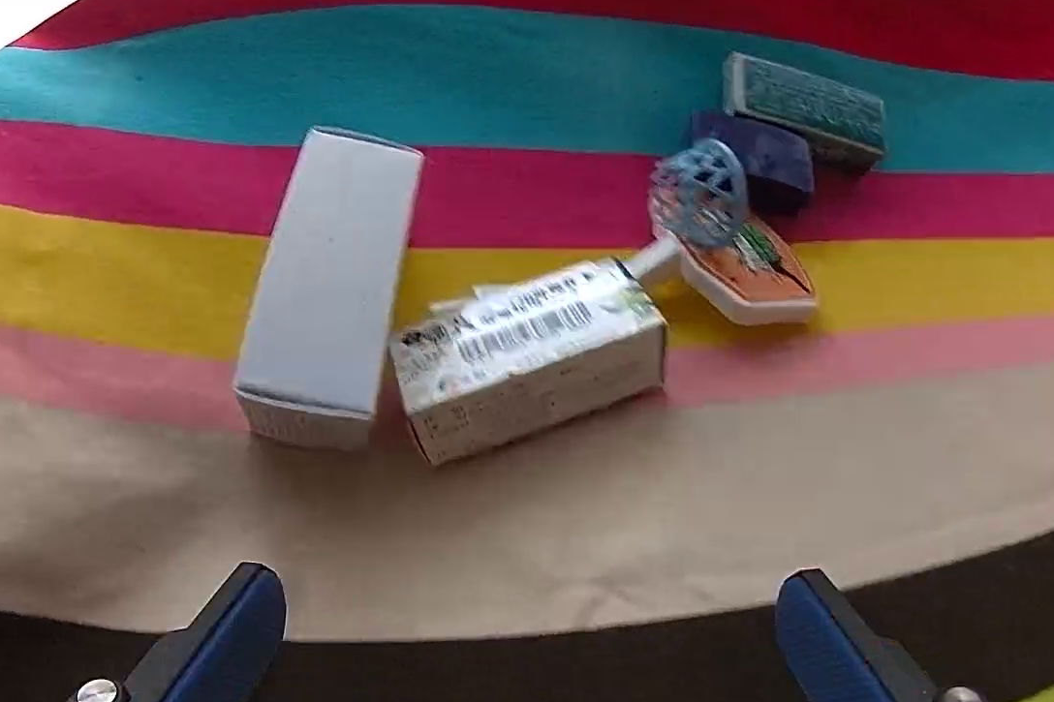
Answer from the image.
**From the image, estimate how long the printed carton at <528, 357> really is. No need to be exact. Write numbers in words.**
Seven centimetres

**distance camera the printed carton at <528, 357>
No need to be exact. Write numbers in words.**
Fifteen centimetres

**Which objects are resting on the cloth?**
A plain white box, a printed carton, a blue lattice ball-shaped item, an orange-and-white item, a dark purple block and a green-and-white box

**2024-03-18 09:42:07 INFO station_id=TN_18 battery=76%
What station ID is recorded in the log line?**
TN_18

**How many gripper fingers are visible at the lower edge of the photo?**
Two gripper fingers are visible.

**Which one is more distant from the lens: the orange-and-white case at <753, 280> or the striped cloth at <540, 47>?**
The striped cloth

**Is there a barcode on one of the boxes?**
Yes, one of the boxes bears a barcode.

